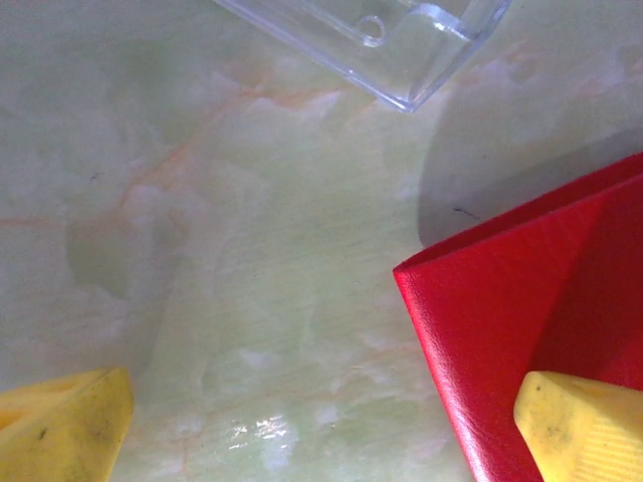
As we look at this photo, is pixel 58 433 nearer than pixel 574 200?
Yes

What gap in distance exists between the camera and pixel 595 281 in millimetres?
86

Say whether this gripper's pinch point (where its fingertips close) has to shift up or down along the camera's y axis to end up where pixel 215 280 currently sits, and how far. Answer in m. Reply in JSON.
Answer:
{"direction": "up", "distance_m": 0.020}

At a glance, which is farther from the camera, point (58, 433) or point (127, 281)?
point (127, 281)

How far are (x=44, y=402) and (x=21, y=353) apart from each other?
0.099 feet

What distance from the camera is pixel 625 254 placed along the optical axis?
8.6cm

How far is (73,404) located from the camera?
0.076 meters

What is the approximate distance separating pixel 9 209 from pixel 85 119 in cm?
2.8

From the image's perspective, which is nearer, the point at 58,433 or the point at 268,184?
the point at 58,433

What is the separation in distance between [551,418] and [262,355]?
0.066 meters

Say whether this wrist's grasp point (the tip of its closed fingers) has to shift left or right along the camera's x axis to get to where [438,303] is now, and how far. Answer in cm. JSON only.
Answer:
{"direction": "right", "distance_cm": 2.5}

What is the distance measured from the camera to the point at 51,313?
0.308ft

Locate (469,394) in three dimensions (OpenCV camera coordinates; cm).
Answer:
(3.4, 3.6, 9.1)

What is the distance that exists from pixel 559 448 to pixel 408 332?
39mm

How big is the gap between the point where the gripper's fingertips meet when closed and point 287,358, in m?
0.010

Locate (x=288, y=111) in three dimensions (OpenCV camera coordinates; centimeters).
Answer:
(-0.8, -3.1, 9.5)

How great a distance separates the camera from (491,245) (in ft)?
0.285

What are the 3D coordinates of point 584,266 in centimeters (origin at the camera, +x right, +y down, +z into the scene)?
(5.8, 0.6, 8.6)

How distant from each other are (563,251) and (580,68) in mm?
49

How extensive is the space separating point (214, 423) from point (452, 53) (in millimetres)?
110

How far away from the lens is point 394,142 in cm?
9.7

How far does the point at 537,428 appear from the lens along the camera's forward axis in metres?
0.087

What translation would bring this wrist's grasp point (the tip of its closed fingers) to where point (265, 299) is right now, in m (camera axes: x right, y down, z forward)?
(-0.015, -0.015, 0.002)

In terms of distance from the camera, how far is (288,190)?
0.096m

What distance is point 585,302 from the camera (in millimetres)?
87
